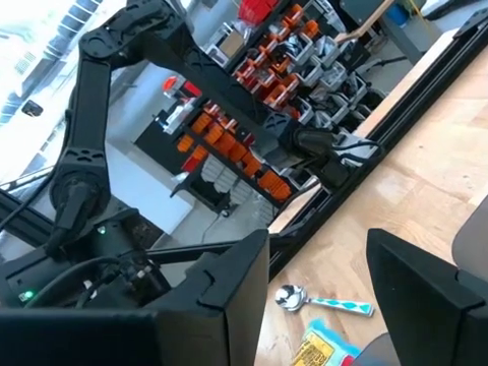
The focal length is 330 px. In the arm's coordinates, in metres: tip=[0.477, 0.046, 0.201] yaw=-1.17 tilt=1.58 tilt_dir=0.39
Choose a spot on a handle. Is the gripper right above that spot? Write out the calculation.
Handle: pixel (359, 308)
Going straight down, the gripper lands: below the picture
Error right in the picture: about -0.096 m
Error up in the picture: about 0.187 m
Picture right, in the arm's axes = (cos(yaw), sin(yaw)) = (cos(-1.17), sin(-1.17)) = (0.390, -0.921)
Picture up, in the arm's axes = (-sin(yaw), cos(yaw)) = (0.921, 0.390)
Move = error right * picture right + error up * picture up = -0.096 * (0.390, -0.921) + 0.187 * (0.921, 0.390) = (0.135, 0.161) m
Goal = tip + move = (0.477, 0.046) + (0.135, 0.161) = (0.612, 0.207) m
Distance to move = sqrt(0.135^2 + 0.161^2) = 0.210 m
Lined up (within 0.02 m)? 0.210 >= 0.02, so no
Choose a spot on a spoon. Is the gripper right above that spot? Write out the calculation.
Spoon: pixel (291, 298)
Going straight down, the gripper lands: below the picture
Error right in the picture: about -0.185 m
Error up in the picture: about 0.275 m
Picture right, in the arm's axes = (cos(yaw), sin(yaw)) = (cos(-1.17), sin(-1.17)) = (0.390, -0.921)
Picture up, in the arm's axes = (-sin(yaw), cos(yaw)) = (0.921, 0.390)
Move = error right * picture right + error up * picture up = -0.185 * (0.390, -0.921) + 0.275 * (0.921, 0.390) = (0.181, 0.278) m
Goal = tip + move = (0.477, 0.046) + (0.181, 0.278) = (0.658, 0.324) m
Distance to move = sqrt(0.181^2 + 0.278^2) = 0.332 m
Lined up (within 0.02 m)? 0.332 >= 0.02, so no
